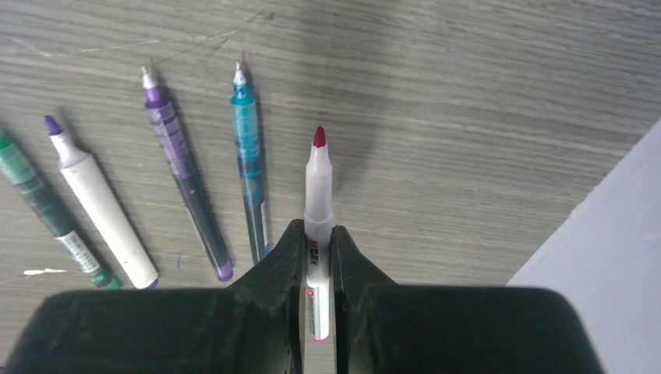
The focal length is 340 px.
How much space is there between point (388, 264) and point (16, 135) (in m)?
0.188

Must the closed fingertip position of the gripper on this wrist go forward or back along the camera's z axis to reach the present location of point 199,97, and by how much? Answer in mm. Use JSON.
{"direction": "back", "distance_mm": 21}

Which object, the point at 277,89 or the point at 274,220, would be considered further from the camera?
the point at 274,220

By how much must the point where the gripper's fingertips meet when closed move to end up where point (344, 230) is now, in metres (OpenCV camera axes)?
(0.010, -0.003, -0.017)

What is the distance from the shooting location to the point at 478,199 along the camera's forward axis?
0.543ft

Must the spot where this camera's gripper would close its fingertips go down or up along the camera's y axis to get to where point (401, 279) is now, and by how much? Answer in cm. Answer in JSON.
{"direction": "down", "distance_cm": 3.7}

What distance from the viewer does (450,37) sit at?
0.378 feet

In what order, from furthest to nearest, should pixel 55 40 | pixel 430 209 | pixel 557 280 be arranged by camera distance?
pixel 557 280, pixel 430 209, pixel 55 40

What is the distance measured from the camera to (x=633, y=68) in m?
0.123

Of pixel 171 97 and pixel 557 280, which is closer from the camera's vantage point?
pixel 171 97

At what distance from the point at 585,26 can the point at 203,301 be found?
14.5cm

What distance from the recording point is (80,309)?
33mm

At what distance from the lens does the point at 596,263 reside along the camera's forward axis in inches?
7.65

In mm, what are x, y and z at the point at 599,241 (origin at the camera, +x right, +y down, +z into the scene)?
(150, 28, 183)

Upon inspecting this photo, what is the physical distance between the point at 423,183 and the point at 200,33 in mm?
111

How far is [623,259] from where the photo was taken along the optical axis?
192 millimetres

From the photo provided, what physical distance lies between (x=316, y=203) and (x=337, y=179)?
0.041m

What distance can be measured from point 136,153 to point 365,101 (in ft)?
0.329

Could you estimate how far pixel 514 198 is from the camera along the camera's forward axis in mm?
165

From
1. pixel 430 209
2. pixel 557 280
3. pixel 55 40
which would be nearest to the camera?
pixel 55 40

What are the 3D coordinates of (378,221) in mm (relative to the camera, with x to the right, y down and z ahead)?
(27, 16, 175)

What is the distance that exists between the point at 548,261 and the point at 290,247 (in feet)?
0.553

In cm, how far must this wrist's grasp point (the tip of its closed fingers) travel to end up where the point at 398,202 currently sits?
4.4

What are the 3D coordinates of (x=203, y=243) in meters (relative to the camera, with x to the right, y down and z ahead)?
(-0.063, 0.027, 0.173)

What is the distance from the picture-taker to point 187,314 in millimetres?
33

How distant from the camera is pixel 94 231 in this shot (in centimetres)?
17.8

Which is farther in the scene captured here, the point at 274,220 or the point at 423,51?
the point at 274,220
